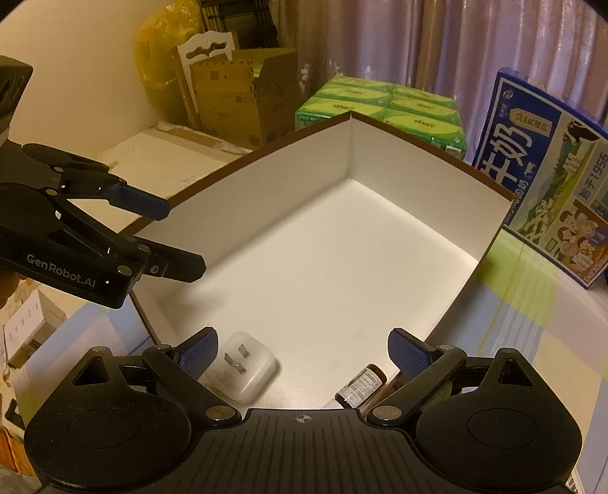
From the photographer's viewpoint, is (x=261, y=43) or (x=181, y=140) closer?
(x=181, y=140)

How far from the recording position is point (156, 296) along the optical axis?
1.007 ft

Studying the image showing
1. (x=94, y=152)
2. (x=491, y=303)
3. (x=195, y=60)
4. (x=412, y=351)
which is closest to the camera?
(x=412, y=351)

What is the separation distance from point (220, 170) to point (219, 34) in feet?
4.313

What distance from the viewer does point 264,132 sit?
104.4cm

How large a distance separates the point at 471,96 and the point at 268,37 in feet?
4.123

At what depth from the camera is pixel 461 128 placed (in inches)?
14.80

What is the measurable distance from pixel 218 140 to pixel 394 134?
98.4 cm

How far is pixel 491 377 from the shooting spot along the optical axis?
0.063 m

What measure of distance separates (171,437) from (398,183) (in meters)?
0.390

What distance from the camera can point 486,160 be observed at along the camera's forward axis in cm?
32.5

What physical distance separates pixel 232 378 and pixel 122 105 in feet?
5.082

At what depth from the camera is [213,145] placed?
42.77 inches

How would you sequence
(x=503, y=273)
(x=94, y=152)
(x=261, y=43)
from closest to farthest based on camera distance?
(x=503, y=273) < (x=94, y=152) < (x=261, y=43)

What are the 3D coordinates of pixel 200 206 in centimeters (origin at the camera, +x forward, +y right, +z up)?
(28.2, -10.9, 5.9)

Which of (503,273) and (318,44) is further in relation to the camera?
(318,44)

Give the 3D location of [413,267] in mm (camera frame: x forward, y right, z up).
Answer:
(334, 135, -7)

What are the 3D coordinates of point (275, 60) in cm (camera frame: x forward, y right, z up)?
(85.0, -10.3, 73.9)

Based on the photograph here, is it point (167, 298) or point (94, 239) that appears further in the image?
point (167, 298)

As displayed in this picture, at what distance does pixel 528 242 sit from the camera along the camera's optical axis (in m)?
0.344

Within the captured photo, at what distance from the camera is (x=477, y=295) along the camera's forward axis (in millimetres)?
305

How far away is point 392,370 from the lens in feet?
0.845

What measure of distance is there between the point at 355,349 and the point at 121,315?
284 millimetres
